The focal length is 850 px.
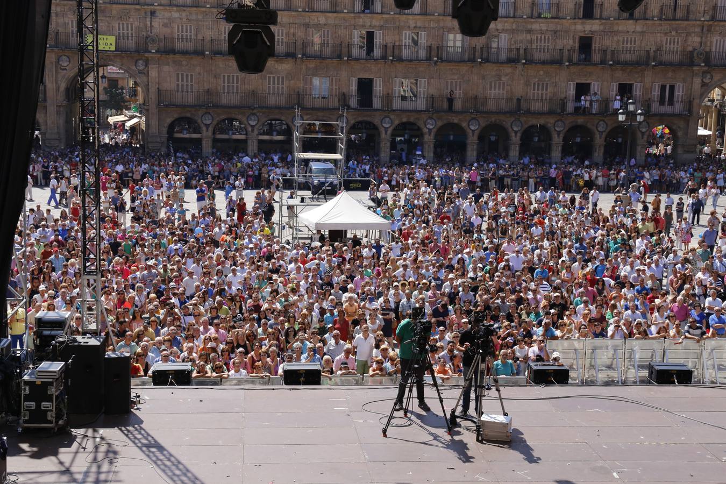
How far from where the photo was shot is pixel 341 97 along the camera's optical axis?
42844 millimetres

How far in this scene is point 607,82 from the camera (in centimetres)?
4334

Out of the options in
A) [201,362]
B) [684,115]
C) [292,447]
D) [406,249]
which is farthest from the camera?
[684,115]

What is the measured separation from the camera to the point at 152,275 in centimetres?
1661

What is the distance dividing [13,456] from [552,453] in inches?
222

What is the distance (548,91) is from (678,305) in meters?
29.8

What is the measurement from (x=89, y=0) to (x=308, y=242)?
13.7 meters

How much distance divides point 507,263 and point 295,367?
7.55 meters

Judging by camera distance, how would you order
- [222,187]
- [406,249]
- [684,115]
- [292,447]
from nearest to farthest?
[292,447] → [406,249] → [222,187] → [684,115]

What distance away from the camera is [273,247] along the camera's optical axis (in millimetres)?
19172

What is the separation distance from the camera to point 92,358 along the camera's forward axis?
32.3 ft

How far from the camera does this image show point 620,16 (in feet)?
140

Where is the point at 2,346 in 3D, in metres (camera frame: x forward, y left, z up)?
(9.68, 4.09, -1.18)

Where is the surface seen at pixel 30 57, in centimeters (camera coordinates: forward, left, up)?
(870, 340, 189)

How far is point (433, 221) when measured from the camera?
23812mm

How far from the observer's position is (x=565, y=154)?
46625 millimetres

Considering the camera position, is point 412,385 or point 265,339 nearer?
point 412,385

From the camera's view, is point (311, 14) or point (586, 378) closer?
point (586, 378)

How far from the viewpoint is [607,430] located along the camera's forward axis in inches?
391

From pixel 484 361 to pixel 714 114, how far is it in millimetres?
51353

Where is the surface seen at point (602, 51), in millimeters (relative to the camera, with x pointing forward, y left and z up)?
(42875, -12036, 9572)

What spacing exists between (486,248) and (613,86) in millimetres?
27019

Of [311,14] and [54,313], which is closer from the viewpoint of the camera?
[54,313]
